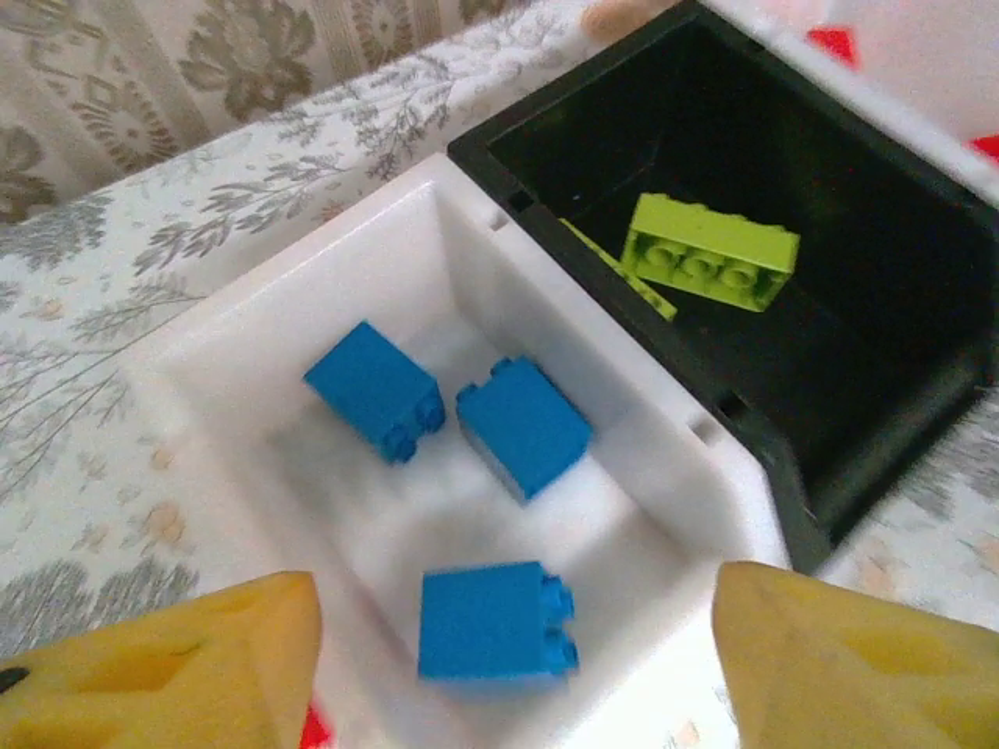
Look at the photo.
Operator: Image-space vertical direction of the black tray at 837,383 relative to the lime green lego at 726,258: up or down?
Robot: down
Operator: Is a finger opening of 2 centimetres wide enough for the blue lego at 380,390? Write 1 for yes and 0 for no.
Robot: 0
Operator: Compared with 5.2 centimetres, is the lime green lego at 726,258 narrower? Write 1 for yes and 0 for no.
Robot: 1
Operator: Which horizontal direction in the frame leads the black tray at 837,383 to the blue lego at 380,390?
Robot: left
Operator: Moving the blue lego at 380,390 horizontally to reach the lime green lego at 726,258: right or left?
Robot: right
